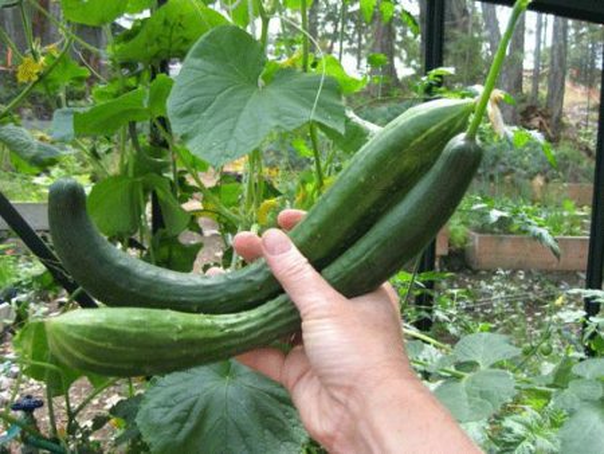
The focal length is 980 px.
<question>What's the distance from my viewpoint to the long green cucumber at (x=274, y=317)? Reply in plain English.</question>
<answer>68.3 centimeters.</answer>
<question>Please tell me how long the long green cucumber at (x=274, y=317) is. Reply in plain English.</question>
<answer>Roughly 29.9 centimeters at its longest.</answer>
